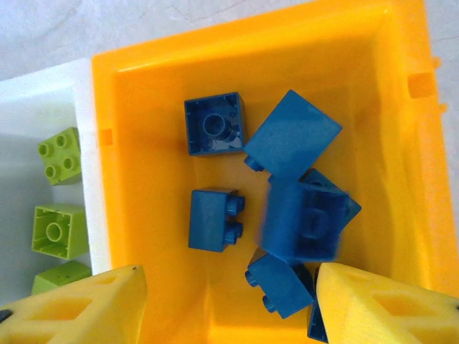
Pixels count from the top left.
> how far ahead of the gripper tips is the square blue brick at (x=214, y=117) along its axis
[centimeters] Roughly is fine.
Approx. 9 centimetres.
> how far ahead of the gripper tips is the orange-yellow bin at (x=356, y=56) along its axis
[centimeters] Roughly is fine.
Approx. 5 centimetres.
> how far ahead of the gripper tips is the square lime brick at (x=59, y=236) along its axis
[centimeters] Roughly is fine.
Approx. 8 centimetres.
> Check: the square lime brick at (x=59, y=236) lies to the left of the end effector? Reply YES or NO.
YES
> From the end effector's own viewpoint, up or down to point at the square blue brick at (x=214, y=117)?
In the picture, up.
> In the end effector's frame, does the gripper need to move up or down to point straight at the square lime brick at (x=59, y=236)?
It's down in the gripper's frame.
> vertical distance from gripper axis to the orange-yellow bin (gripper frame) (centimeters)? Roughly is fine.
Approximately 6 centimetres up.
